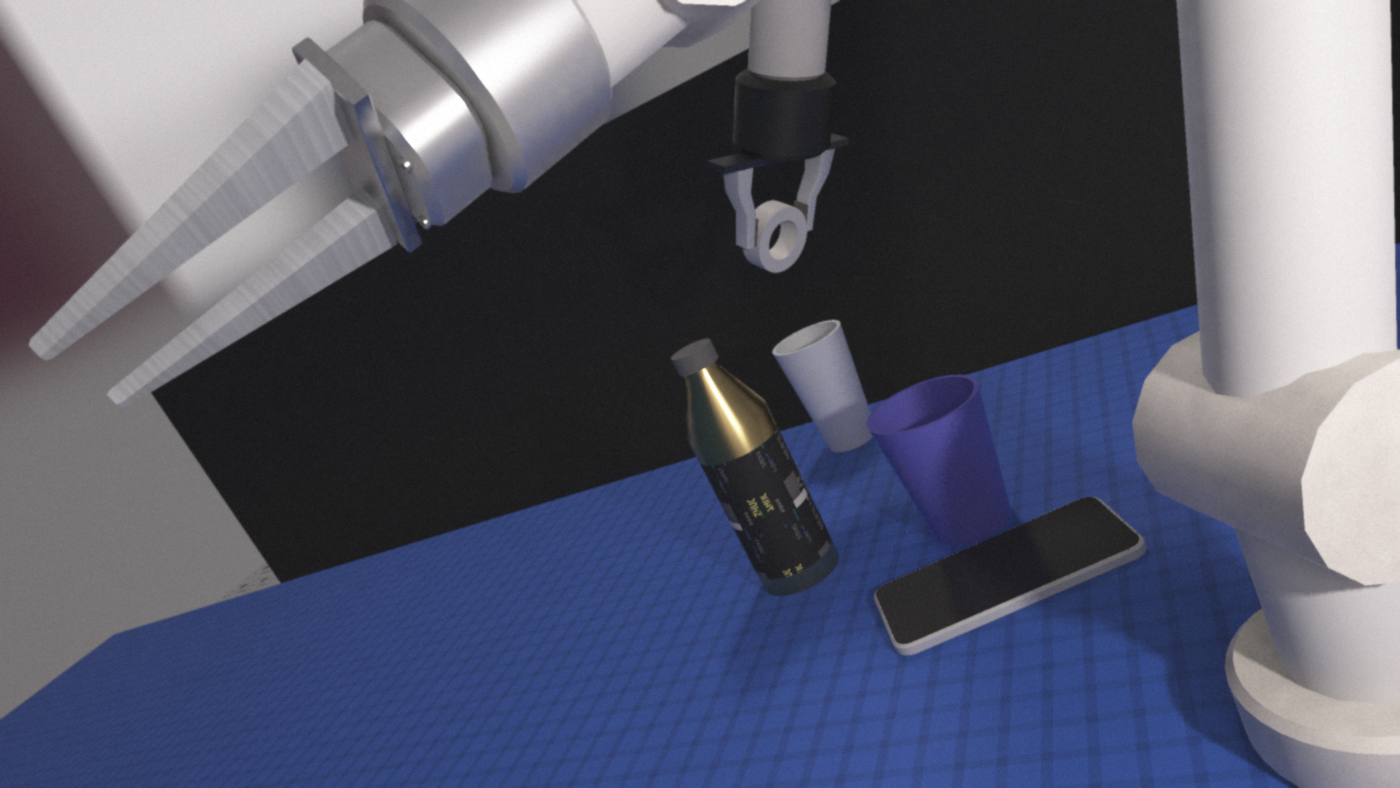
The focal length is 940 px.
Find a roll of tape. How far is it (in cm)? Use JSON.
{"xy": [787, 238], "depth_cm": 75.3}
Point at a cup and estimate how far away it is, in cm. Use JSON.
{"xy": [827, 383], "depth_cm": 82.8}
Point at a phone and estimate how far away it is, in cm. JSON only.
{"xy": [1006, 574], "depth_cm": 55.9}
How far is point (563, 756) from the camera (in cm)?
61.4
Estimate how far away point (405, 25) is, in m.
0.267
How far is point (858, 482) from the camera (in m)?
0.784
